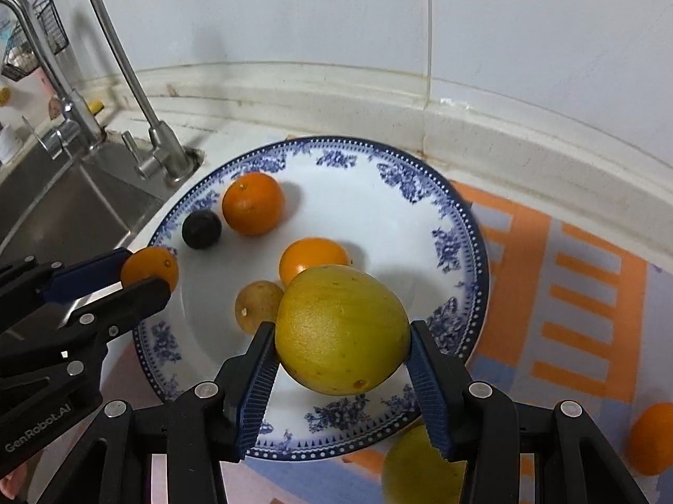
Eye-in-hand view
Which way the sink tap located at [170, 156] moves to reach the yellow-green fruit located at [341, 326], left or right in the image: right.
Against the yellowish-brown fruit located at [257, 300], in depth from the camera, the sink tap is farther.
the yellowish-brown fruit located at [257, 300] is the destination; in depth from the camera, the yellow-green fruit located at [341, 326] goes farther
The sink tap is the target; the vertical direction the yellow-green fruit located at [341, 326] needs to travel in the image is up.
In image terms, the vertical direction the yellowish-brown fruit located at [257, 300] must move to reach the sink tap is up.
